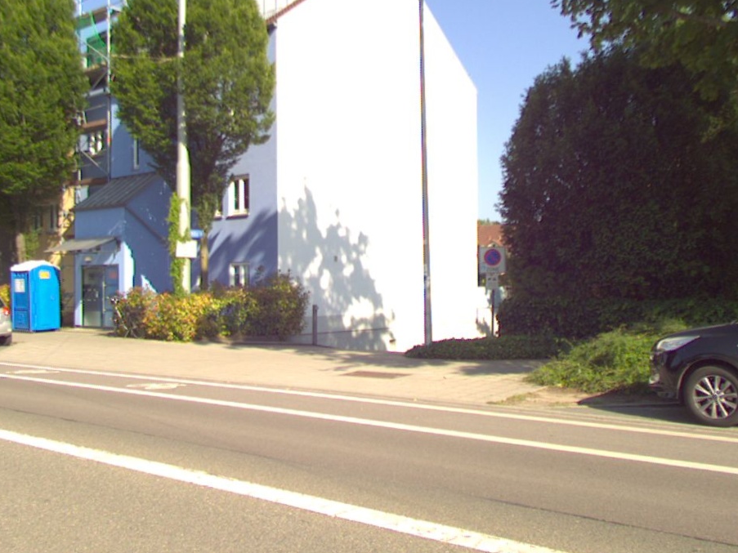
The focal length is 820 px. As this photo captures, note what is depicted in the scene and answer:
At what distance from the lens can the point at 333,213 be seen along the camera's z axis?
2672 cm

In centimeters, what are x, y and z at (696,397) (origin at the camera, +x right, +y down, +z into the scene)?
(362, 130, 925)

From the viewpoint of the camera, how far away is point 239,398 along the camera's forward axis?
37.4 ft

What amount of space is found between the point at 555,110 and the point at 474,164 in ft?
55.3

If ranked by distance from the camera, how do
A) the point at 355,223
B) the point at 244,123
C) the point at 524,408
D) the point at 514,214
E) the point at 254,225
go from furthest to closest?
the point at 355,223, the point at 254,225, the point at 244,123, the point at 514,214, the point at 524,408

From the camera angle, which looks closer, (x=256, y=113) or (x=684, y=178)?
(x=684, y=178)

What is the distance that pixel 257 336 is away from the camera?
2341 cm

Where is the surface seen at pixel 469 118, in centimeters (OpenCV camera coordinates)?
(408, -627, 3352)

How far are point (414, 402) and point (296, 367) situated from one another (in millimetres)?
4918

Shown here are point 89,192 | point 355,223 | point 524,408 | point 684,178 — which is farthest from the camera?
point 89,192

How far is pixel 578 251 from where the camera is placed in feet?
54.4

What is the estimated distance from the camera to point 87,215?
26.5 m

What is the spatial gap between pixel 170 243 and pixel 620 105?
15.6 meters

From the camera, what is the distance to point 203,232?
76.6 ft

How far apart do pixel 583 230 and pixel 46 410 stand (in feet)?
35.9

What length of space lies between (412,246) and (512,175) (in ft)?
43.7

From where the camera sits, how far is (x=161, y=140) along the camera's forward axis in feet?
75.1

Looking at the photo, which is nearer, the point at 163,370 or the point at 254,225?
the point at 163,370

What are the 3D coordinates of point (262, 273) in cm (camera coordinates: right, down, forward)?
(-317, -10, 2411)

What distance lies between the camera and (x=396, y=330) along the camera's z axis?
29.3 metres

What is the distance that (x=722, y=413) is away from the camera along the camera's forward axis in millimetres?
9242

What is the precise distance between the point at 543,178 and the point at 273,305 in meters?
9.91

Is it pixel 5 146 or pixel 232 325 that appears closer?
pixel 232 325
